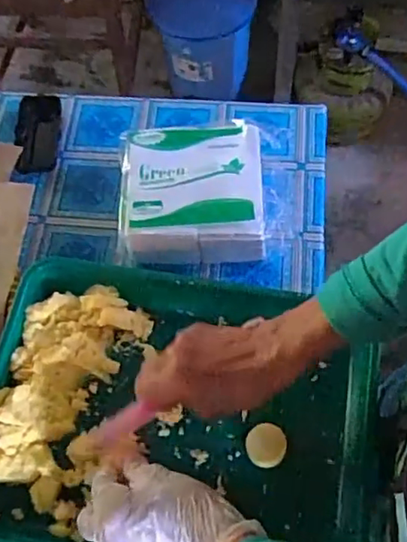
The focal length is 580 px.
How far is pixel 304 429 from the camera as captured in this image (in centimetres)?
54.3

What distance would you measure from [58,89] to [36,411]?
1.391 m

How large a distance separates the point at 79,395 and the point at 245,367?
199 millimetres

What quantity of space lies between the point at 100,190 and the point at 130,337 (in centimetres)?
19.2

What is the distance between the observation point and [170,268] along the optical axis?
0.624 m

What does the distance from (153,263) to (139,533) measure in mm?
271

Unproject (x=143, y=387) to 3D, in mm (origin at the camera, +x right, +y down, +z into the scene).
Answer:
(-49, 96, 475)

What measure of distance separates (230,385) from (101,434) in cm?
16.2

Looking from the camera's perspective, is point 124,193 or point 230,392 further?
point 124,193

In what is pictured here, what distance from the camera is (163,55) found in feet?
4.880

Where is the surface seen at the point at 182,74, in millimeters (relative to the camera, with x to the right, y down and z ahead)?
(-54, -502, 1481)

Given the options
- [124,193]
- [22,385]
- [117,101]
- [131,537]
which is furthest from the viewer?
[117,101]

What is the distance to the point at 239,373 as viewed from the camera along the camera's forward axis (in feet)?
1.491

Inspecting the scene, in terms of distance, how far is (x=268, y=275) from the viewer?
620 mm

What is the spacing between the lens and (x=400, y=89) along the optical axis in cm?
141.1

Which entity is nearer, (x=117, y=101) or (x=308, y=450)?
(x=308, y=450)

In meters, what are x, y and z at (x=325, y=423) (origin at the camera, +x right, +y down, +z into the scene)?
(0.114, 0.143, 0.543)

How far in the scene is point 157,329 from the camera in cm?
59.9

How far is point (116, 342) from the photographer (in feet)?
1.942

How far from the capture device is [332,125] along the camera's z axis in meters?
1.451

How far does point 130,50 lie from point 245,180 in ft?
3.323

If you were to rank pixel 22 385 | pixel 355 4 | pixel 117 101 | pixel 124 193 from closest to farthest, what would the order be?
pixel 22 385 → pixel 124 193 → pixel 117 101 → pixel 355 4

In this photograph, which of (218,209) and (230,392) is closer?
(230,392)
